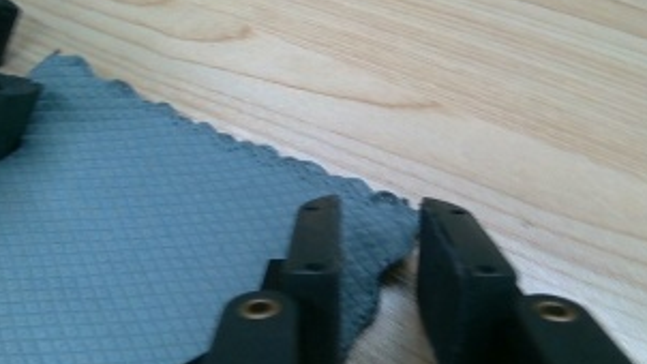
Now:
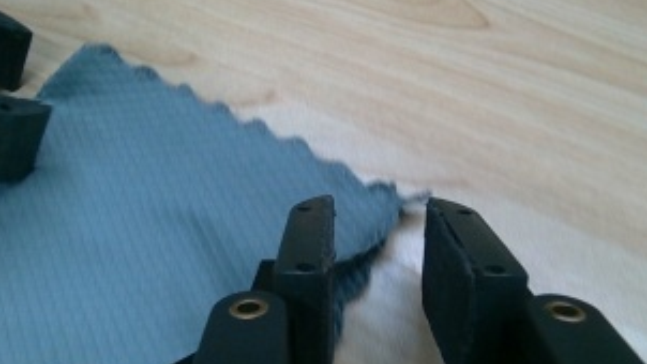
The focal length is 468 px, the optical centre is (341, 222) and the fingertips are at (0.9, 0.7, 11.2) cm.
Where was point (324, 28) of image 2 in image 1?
out of view
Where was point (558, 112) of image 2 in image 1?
[523, 41]
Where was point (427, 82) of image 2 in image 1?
[398, 16]
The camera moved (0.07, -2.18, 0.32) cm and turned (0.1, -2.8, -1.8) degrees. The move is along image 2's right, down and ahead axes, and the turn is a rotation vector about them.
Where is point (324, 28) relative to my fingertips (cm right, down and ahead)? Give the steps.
Match in image 1: out of view, so can't triangulate
Estimated depth ≈ 16.1 cm
Right of the camera = (x − centre x) × depth / focal length = (324 − 341) × 16.1 / 468 = -0.6 cm
Down from the camera = (y − centre y) × depth / focal length = (28 − 222) × 16.1 / 468 = -6.7 cm
Offset = (right, down, depth) − fingertips = (-0.6, -6.7, 16.1) − (0.9, 0.7, 11.2) = (-1.5, -7.4, 4.9) cm
Is that point where the fingertips would close? no
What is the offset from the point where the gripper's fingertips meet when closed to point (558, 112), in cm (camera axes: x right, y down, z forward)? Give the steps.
Match in image 1: (523, 41)
Lens distortion: small
Without the rotation = (523, 41) rotated by (-0.1, 2.8, 1.8) degrees = (555, 44)
Shift in y = 44 − 112 = -68 px
Pixels from centre = 44 − 222 = -178 px
Depth = (focal length × move down − pixels from centre × move ahead) / shift = (468 × (-2.18) − (-178) × 0.32) / (-68) = (-1020.24 − (-56.96)) / (-68) = -963.28 / (-68) = 14.2 cm
Right of the camera = (x − centre x) × depth / focal length = (558 − 341) × 14.2 / 468 = 6.6 cm
Down from the camera = (y − centre y) × depth / focal length = (112 − 222) × 14.2 / 468 = -3.3 cm
Offset = (right, down, depth) − fingertips = (6.6, -3.3, 14.2) − (0.9, 0.7, 11.2) = (5.7, -4.0, 3.0) cm
Is that point where the fingertips would close? no
